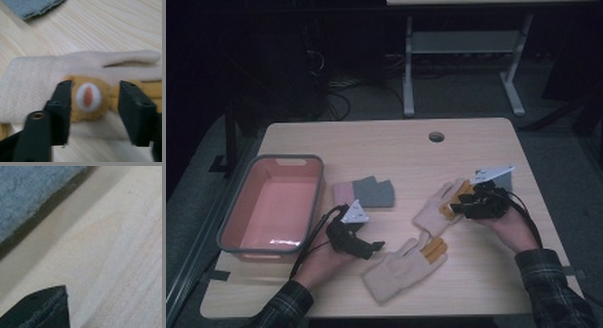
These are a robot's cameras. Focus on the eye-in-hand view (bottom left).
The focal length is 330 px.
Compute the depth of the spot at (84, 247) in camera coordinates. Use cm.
12.6 cm
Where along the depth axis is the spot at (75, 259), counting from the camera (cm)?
12.4 cm
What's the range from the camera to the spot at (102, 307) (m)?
0.110 m
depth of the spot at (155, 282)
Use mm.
111 mm
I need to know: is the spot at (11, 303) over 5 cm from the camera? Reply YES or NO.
YES
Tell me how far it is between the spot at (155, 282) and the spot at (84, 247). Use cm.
3.0 cm
